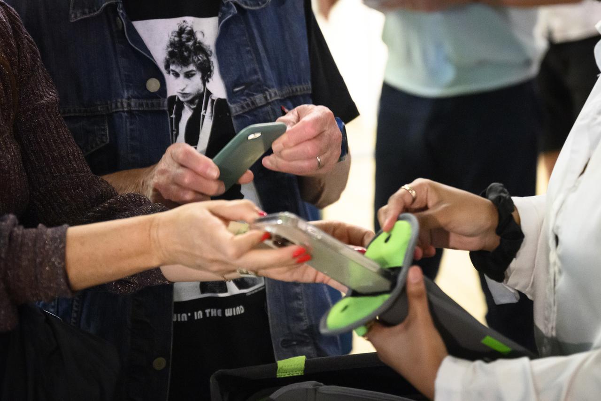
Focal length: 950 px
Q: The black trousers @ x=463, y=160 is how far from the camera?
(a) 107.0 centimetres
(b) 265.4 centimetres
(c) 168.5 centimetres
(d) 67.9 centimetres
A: c
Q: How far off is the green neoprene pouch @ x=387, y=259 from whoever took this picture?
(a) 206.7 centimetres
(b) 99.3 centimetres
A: b
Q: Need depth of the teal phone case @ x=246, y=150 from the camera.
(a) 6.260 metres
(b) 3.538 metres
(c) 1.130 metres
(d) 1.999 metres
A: c
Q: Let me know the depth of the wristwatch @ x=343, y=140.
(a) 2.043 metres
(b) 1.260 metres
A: b
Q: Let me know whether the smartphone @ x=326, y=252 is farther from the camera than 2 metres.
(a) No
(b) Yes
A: a
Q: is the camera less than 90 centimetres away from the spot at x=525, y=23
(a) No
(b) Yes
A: a
